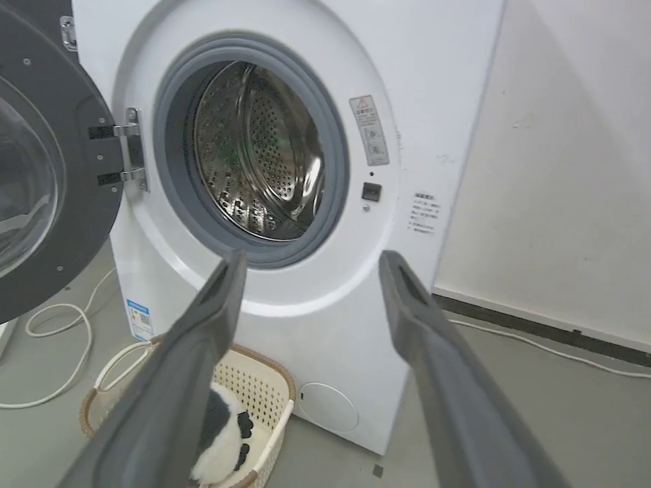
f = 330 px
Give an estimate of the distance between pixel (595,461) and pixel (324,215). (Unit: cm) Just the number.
70.1
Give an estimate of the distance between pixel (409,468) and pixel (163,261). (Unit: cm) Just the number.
57.7
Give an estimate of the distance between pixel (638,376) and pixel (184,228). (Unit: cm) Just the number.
110.9
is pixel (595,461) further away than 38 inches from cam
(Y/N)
N
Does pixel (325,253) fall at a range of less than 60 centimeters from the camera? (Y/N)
Y
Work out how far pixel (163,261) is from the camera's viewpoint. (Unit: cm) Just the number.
60.0
